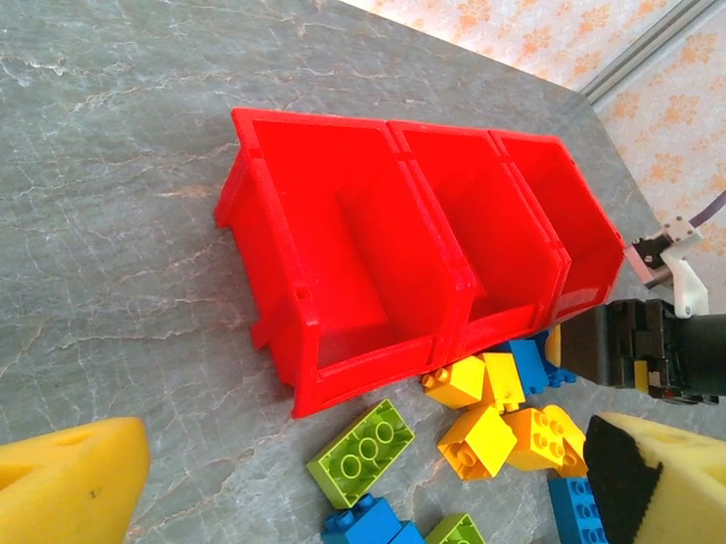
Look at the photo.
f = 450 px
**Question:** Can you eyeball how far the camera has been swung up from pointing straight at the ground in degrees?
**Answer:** 42 deg

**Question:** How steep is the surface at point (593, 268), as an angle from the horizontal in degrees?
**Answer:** 88 deg

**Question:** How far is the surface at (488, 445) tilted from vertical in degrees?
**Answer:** 88 deg

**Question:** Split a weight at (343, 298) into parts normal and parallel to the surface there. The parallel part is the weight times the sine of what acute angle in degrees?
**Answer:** 1 deg

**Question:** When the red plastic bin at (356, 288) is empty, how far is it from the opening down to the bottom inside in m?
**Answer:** 0.08 meters

